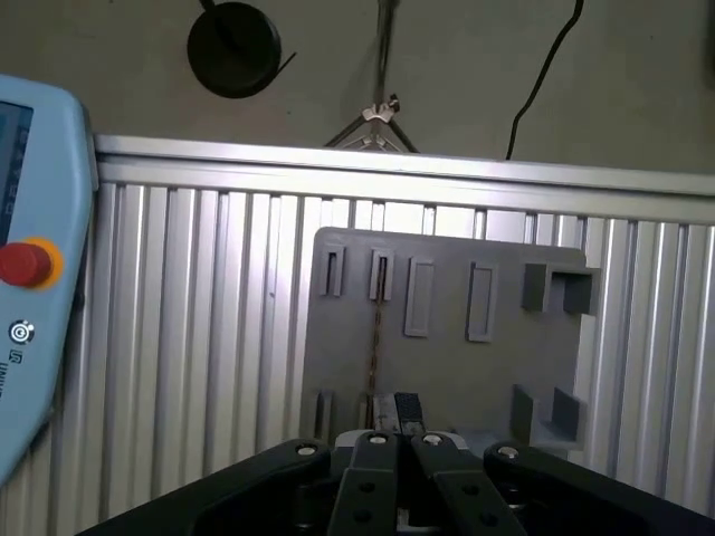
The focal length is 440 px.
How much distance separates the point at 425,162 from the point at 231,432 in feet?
0.84

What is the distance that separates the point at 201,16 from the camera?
1.08m

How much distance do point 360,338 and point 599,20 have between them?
1200 mm

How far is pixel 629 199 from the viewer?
340 millimetres

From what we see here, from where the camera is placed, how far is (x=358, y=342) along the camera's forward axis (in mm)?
333

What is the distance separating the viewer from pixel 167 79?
111.8cm

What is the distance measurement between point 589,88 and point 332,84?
65.2 cm

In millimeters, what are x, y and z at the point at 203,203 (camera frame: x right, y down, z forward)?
(-118, -53, 338)

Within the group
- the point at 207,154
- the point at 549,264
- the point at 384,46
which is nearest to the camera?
the point at 549,264

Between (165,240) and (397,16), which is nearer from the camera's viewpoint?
(165,240)

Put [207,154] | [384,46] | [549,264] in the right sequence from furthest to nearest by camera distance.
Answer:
[384,46] > [207,154] > [549,264]

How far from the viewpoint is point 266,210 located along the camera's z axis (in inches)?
13.32

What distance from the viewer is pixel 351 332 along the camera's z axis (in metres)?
0.33

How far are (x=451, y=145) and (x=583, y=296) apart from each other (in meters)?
0.88

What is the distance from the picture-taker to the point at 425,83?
1.11 meters

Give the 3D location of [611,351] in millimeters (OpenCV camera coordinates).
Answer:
(197, 61, 341)

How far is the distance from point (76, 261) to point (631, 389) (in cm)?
42.6

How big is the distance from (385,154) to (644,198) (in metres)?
0.20

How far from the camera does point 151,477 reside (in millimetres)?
342

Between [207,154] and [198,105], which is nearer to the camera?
[207,154]

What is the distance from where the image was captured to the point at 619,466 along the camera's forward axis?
1.123 ft

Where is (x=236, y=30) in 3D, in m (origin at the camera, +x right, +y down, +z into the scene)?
(-0.303, -0.601, 1.087)
